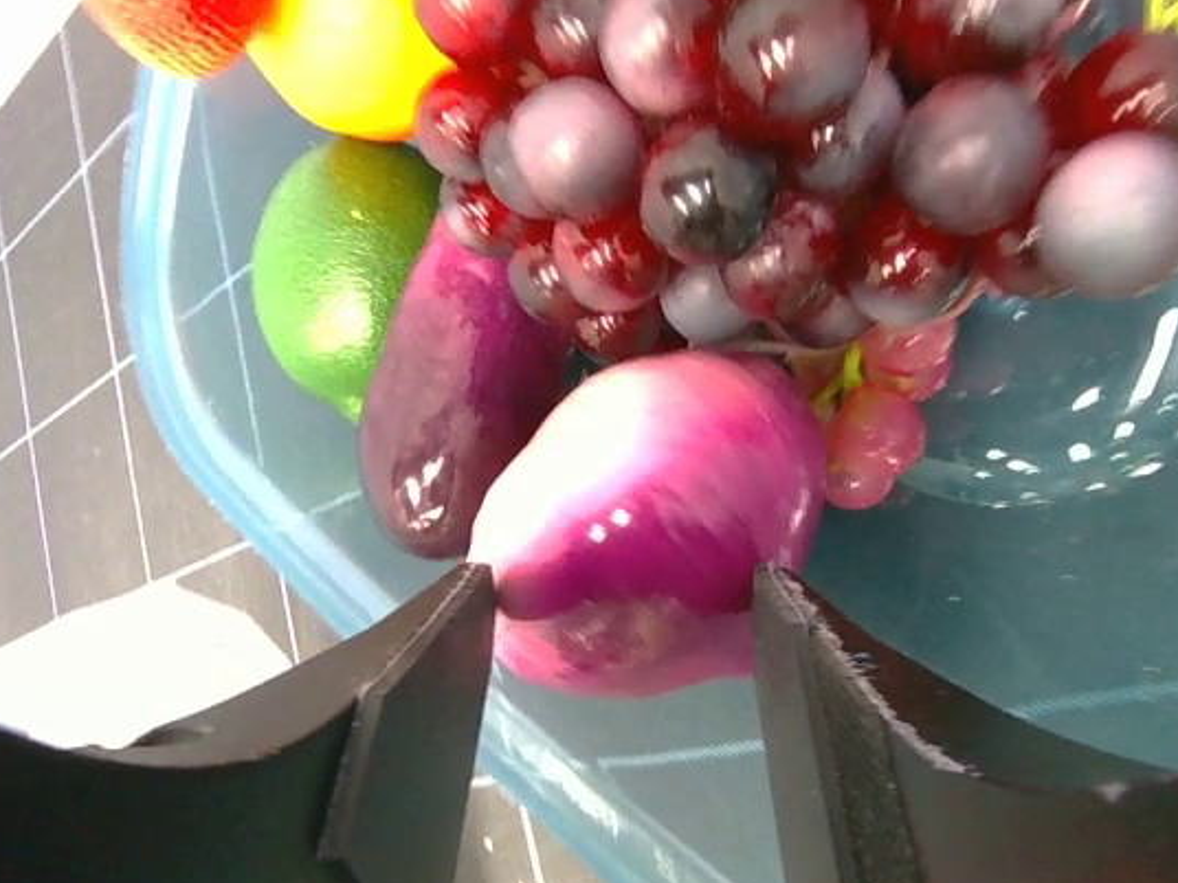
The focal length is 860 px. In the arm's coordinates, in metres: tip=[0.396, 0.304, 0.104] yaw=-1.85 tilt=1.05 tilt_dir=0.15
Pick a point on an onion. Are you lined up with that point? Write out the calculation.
Onion: pixel (645, 526)
Spot straight below the gripper: (620, 594)
Gap right in the image ≈ 0.011 m
Gap up in the image ≈ 0.013 m
Image right, in the arm's axes = (cos(yaw), sin(yaw)) = (cos(-1.85), sin(-1.85)) = (-0.276, -0.961)
Image up, in the arm's axes = (-sin(yaw), cos(yaw)) = (0.961, -0.276)
Move = gap right × image right + gap up × image up = 0.011 × (-0.276, -0.961) + 0.013 × (0.961, -0.276) = (0.009, -0.014) m
Target = tip + move = (0.396, 0.304) + (0.009, -0.014) = (0.405, 0.290) m
Length of the move = √(0.009² + (-0.014)²) = 0.017 m
Lined up (within 0.02 m)? 0.017 < 0.02, so yes
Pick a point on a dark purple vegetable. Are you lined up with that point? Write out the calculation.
Dark purple vegetable: pixel (447, 416)
Spot straight below the gripper: (620, 594)
Gap right in the image ≈ -0.060 m
Gap up in the image ≈ 0.037 m
Image right, in the arm's axes = (cos(yaw), sin(yaw)) = (cos(-1.85), sin(-1.85)) = (-0.276, -0.961)
Image up, in the arm's axes = (-sin(yaw), cos(yaw)) = (0.961, -0.276)
Move = gap right × image right + gap up × image up = -0.060 × (-0.276, -0.961) + 0.037 × (0.961, -0.276) = (0.052, 0.047) m
Target = tip + move = (0.396, 0.304) + (0.052, 0.047) = (0.448, 0.351) m
Length of the move = √(0.052² + 0.047²) = 0.070 m
Lined up (within 0.02 m)? 0.070 ≥ 0.02, so no
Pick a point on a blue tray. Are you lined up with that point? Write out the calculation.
Blue tray: pixel (1029, 624)
Spot straight below the gripper: (620, 594)
Gap right in the image ≈ 0.049 m
Gap up in the image ≈ -0.010 m
Image right, in the arm's axes = (cos(yaw), sin(yaw)) = (cos(-1.85), sin(-1.85)) = (-0.276, -0.961)
Image up, in the arm's axes = (-sin(yaw), cos(yaw)) = (0.961, -0.276)
Move = gap right × image right + gap up × image up = 0.049 × (-0.276, -0.961) + (-0.010) × (0.961, -0.276) = (-0.023, -0.044) m
Target = tip + move = (0.396, 0.304) + (-0.023, -0.044) = (0.373, 0.260) m
Length of the move = √((-0.023)² + (-0.044)²) = 0.050 m
Lined up (within 0.02 m)? 0.050 ≥ 0.02, so no
